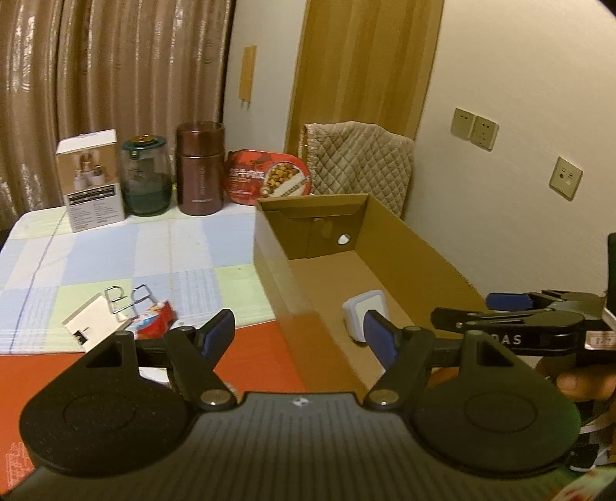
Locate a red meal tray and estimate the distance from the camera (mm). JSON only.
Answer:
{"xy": [268, 177], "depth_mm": 652}

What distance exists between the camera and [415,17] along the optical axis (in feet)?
2.11

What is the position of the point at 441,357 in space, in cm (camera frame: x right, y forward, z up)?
(4.8, 8.5, -3.8)

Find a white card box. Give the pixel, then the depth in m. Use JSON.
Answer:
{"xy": [94, 322], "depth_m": 0.335}

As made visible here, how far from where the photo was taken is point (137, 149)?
1.612 feet

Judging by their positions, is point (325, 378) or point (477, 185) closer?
point (325, 378)

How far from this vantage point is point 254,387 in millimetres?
317

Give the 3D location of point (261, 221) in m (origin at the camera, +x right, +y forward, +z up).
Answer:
(-0.057, 0.415, 0.034)

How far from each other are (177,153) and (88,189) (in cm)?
20.8

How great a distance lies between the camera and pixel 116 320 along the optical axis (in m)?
0.35

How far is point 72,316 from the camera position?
1.068 ft

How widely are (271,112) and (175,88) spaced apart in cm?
71.1

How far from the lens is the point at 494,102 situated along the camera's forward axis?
630 millimetres

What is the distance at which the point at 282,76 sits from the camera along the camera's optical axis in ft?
2.32

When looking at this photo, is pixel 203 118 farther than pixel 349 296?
Yes

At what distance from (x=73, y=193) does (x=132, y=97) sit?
953mm

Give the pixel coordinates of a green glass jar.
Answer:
(146, 177)

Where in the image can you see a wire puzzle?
(129, 299)

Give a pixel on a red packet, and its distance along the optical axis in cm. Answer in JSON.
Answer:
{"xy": [156, 328], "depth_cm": 32.4}

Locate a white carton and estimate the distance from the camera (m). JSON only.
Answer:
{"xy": [92, 181], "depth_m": 0.460}

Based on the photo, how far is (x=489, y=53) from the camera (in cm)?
58.2

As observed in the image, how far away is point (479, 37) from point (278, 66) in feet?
2.14
